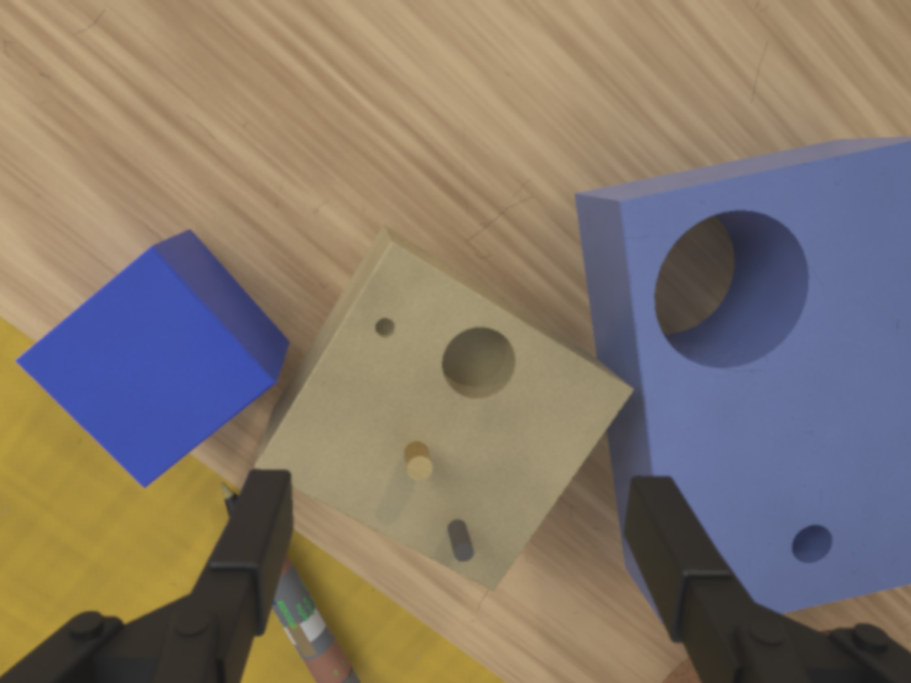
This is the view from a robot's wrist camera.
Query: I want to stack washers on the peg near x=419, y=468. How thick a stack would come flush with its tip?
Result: about 0.011 metres
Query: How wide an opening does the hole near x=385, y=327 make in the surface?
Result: about 0.006 metres
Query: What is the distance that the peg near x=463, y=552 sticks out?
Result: about 0.014 metres
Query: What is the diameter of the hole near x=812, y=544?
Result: about 0.014 metres
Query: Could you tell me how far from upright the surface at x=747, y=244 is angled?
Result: about 0 deg
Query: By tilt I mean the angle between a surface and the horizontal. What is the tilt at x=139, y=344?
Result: about 0 deg
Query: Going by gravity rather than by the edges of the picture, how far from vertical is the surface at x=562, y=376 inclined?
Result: about 90 deg
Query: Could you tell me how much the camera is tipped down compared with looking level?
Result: about 74 deg
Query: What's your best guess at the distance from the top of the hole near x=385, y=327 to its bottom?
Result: about 0.003 metres
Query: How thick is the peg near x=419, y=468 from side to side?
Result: about 0.007 metres
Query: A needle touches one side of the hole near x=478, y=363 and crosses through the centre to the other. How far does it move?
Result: about 0.021 metres
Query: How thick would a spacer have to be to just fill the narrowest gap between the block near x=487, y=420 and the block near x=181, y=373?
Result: about 0.007 metres
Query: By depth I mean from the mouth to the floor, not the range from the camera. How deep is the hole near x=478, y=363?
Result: about 0.013 metres
